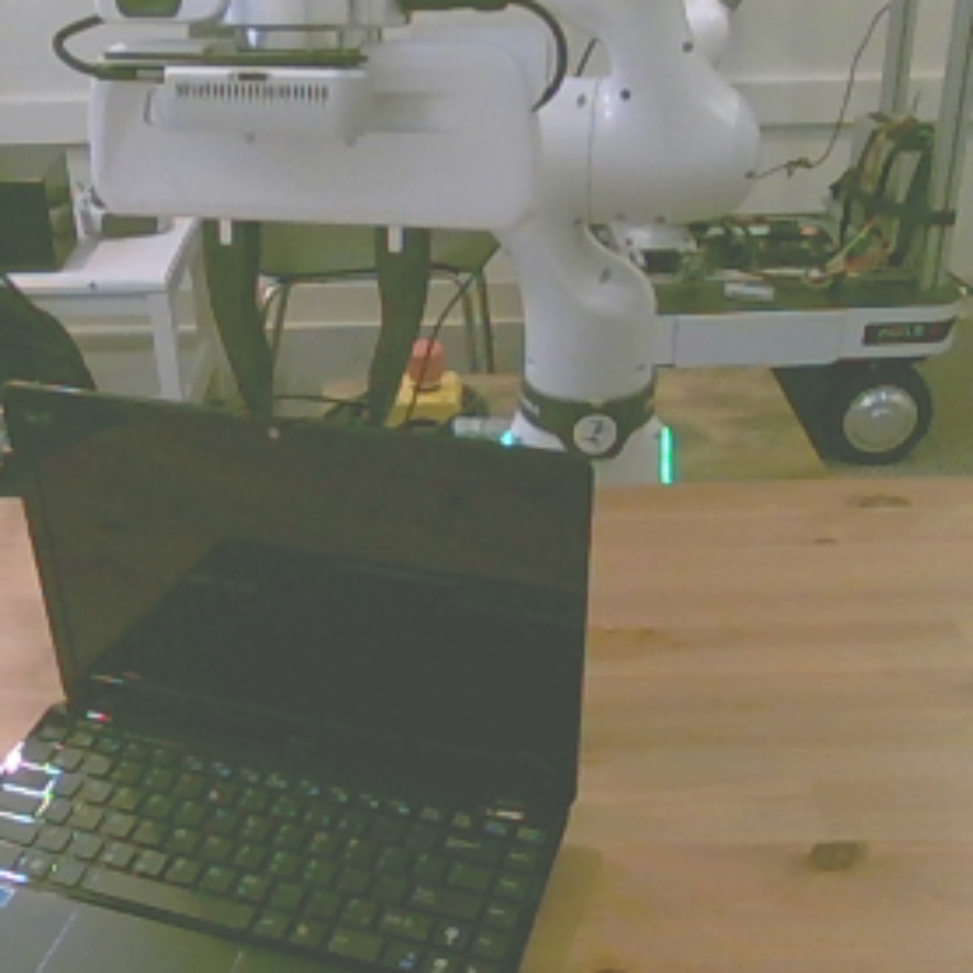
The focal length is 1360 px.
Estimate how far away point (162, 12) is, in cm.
55.5
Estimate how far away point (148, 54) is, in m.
0.570
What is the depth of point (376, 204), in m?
0.578
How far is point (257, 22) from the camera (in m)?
0.538
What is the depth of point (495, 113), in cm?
54.9
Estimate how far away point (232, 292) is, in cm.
61.9
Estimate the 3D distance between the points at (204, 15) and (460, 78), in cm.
10.6
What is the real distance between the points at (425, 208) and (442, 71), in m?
0.054
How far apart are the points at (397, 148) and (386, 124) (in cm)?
1.1
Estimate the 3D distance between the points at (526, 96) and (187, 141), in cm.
14.9
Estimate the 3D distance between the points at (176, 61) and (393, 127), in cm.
9.6
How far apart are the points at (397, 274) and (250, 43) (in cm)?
11.2
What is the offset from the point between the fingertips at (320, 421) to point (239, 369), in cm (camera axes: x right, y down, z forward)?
-3.7, -2.3, -1.1
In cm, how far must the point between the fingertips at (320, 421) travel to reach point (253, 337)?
5.0
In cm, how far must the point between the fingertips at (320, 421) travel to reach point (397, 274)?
8.5
